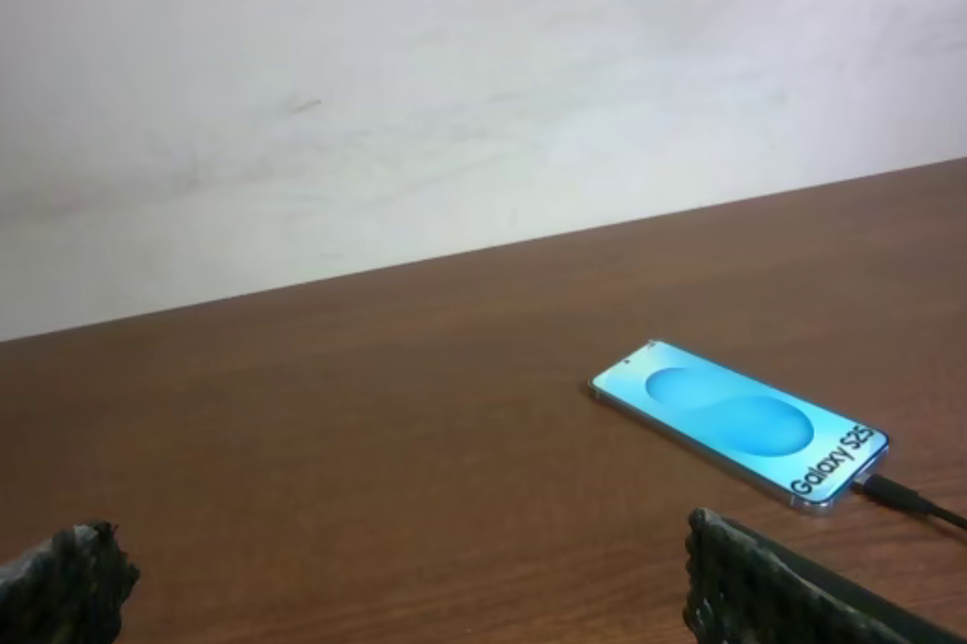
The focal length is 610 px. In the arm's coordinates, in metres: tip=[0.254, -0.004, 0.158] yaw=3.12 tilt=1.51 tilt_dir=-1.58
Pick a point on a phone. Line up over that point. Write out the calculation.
Phone: pixel (770, 435)
Where the gripper would land: below the picture
Gap right in the picture ≈ 0.168 m
Gap up in the picture ≈ 0.190 m
Picture right, in the arm's axes = (cos(yaw), sin(yaw)) = (cos(3.12), sin(3.12)) = (-1.000, 0.022)
Picture up, in the arm's axes = (-sin(yaw), cos(yaw)) = (-0.022, -1.000)
Move = gap right * picture right + gap up * picture up = 0.168 * (-1.000, 0.022) + 0.190 * (-0.022, -1.000) = (-0.172, -0.186) m
Goal = tip + move = (0.254, -0.004) + (-0.172, -0.186) = (0.082, -0.190) m
Distance to move = sqrt((-0.172)^2 + (-0.186)^2) = 0.253 m
Already lined up (within 0.02 m)? 0.253 >= 0.02, so no
